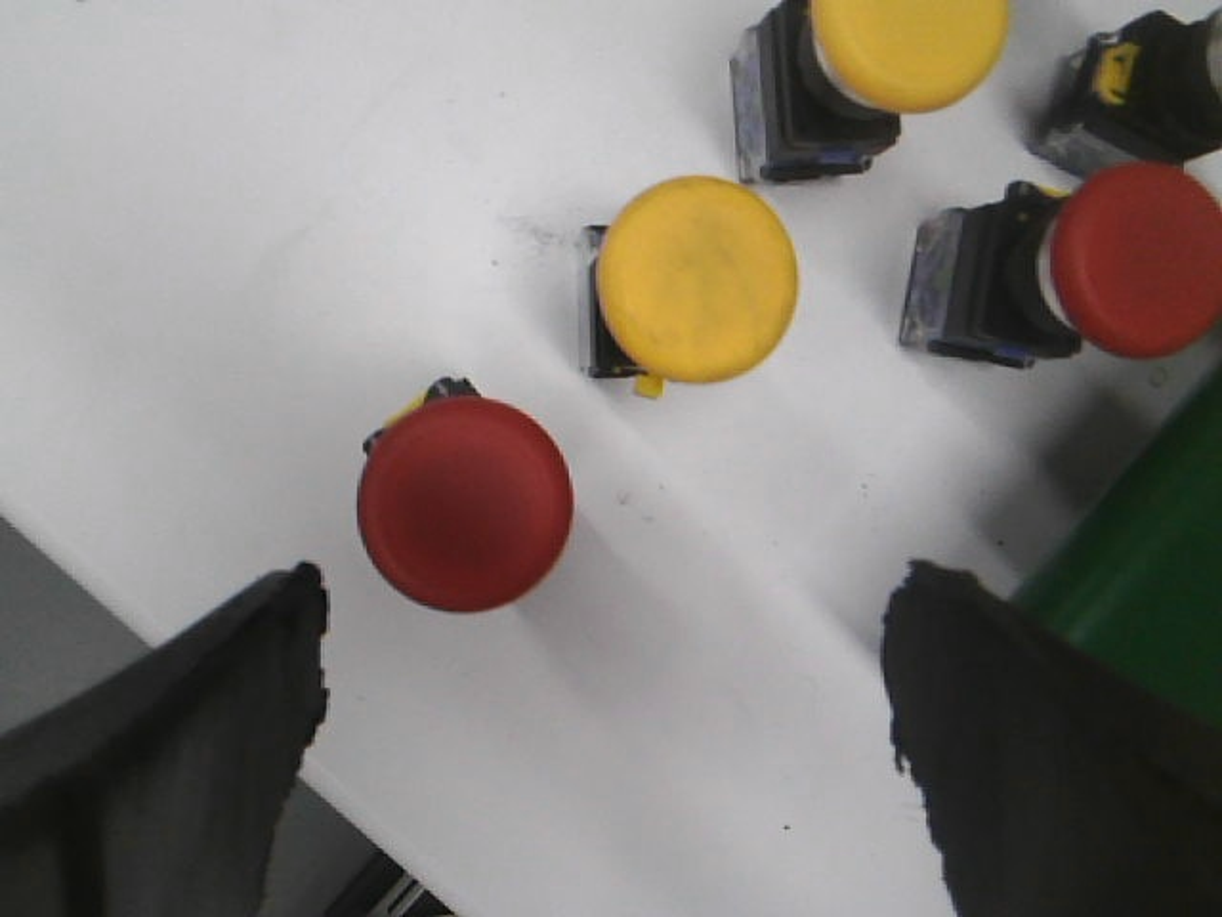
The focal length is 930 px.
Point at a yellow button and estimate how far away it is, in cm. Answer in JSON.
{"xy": [697, 277], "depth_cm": 17.2}
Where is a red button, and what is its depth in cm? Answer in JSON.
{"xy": [463, 501], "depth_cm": 16.6}
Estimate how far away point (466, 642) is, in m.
0.242
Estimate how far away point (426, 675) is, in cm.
24.1
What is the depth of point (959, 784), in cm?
9.6
